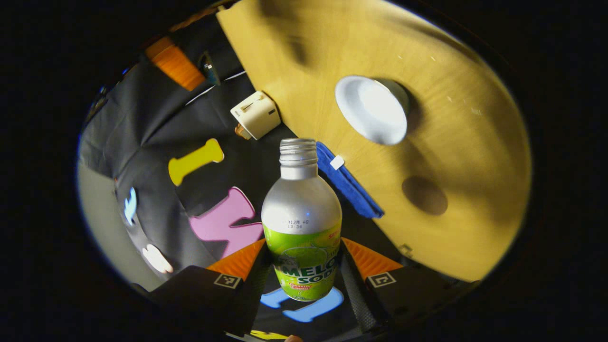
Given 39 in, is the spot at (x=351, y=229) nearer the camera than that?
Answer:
yes
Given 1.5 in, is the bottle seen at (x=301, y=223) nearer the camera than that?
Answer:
no
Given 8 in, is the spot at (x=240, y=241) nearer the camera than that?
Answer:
no
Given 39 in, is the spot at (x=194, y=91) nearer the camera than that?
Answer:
yes
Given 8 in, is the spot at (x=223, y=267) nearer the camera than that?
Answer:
yes
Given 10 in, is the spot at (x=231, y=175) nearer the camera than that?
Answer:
no
